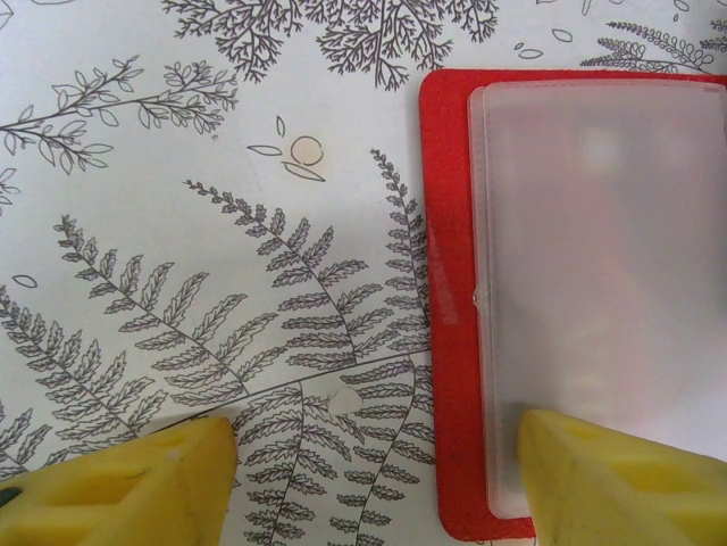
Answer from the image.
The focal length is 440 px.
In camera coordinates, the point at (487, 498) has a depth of 0.098 m.
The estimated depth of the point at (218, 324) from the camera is 0.098 m.
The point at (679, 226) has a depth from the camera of 0.105 m.
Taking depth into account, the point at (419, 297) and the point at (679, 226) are 0.065 m apart.
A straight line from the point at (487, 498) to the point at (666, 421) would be 0.047 m long.
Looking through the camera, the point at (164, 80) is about 0.103 m away.
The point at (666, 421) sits 0.103 m from the camera.
